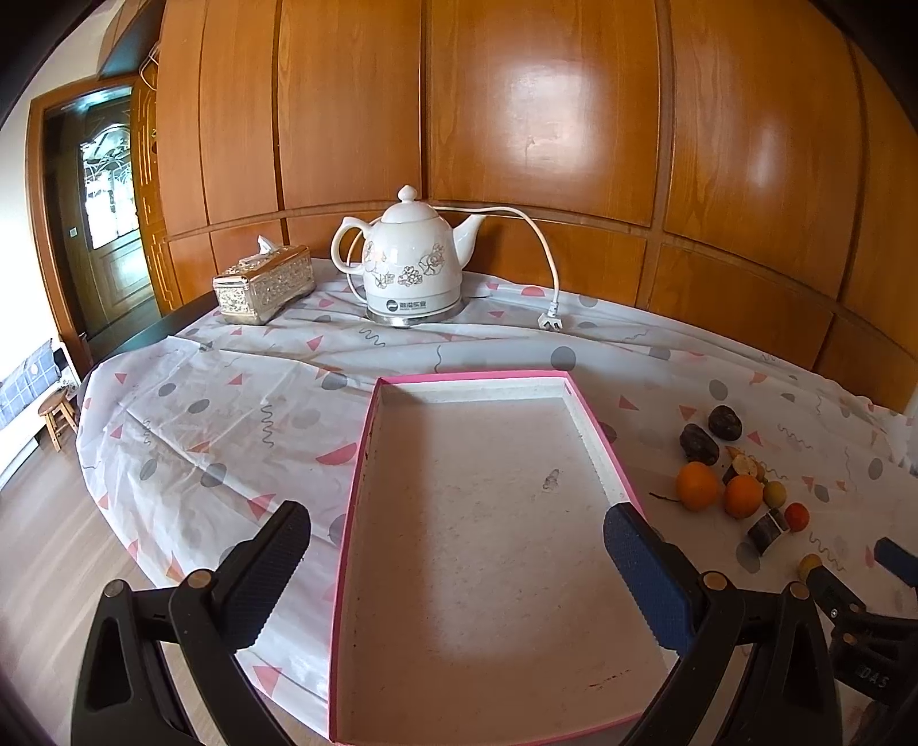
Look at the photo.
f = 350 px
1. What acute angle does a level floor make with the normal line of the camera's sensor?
around 33 degrees
